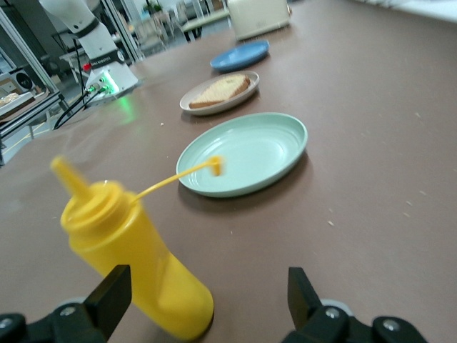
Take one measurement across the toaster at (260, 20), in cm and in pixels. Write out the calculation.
Physical size ≈ 23.3 cm
Edges: (231, 20), (289, 20)
Size in the image = 289 - 231 = 58 px
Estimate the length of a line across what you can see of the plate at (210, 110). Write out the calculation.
Physical size ≈ 19.5 cm
Edges: (180, 107), (258, 81)
Size in the image = √((258 - 180)² + (107 - 81)²) = 82 px
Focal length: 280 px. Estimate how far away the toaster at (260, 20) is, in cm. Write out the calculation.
Depth = focal length × physical size / size in the image = 280 × 23.3 / 58 = 112.5 cm
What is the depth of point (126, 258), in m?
0.154
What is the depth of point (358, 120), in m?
0.415
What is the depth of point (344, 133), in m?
0.397
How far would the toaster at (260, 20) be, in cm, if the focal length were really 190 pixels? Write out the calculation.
Depth = focal length × physical size / size in the image = 190 × 23.3 / 58 = 76.3 cm
